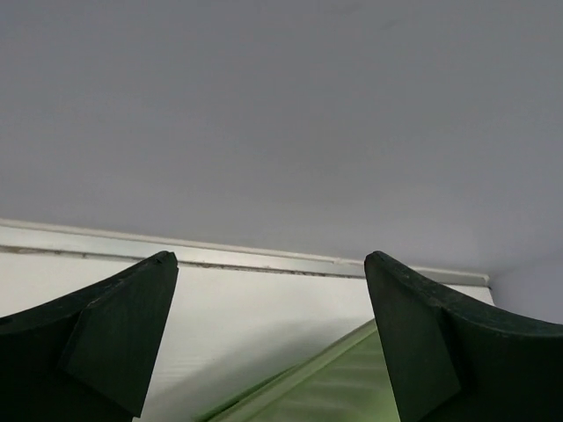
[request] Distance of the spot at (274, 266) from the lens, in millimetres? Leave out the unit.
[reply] 511
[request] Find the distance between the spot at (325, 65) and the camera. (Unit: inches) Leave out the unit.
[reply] 8.5
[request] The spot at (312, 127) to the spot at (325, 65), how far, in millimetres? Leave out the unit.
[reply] 60
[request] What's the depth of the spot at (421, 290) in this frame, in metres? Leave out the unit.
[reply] 0.094
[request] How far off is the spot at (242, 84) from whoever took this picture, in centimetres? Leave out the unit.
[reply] 22.3
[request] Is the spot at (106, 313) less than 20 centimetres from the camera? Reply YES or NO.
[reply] YES
